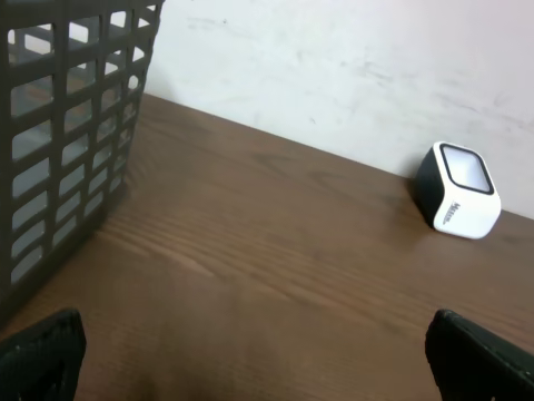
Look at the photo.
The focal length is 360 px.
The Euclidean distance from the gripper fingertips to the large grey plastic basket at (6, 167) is fourteen centimetres.
